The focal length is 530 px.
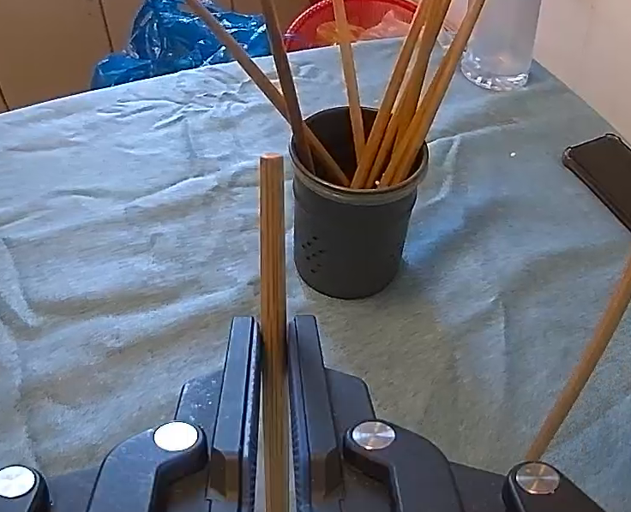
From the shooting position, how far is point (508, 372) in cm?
31.2

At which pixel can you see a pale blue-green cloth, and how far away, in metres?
(108, 242), 0.386 metres

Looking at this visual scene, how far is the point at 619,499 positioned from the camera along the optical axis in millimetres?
247

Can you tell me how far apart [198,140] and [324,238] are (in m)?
0.215

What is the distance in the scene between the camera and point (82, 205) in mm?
413

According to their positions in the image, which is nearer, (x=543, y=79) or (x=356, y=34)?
(x=543, y=79)

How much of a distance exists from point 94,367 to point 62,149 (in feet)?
0.849

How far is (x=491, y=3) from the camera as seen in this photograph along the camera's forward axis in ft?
1.554

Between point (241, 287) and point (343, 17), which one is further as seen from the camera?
point (241, 287)

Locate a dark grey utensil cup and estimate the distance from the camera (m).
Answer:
[352,225], 0.299 m

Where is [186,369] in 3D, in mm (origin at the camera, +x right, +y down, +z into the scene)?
(-78, 71, 315)

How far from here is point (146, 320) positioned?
0.339 metres

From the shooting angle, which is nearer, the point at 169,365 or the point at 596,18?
the point at 169,365

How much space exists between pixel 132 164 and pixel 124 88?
145 mm

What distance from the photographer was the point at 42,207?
412 mm

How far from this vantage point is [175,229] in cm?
39.5

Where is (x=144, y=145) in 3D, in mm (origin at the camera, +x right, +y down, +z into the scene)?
(-160, -101, 467)

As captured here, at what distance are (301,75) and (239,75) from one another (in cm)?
6.8

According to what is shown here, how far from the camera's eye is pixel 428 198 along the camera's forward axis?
16.47 inches
